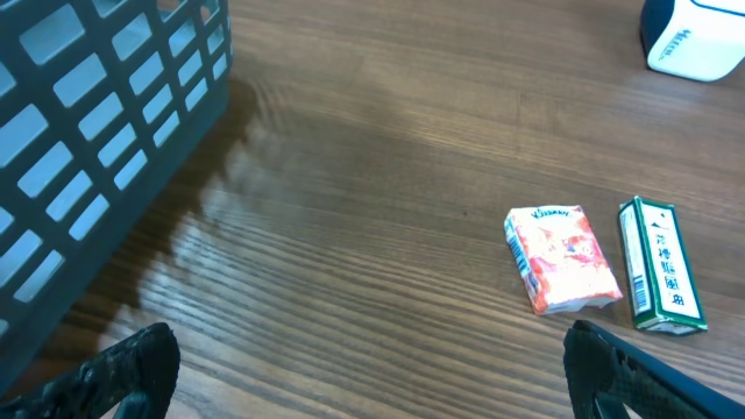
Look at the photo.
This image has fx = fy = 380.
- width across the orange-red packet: 2 inches
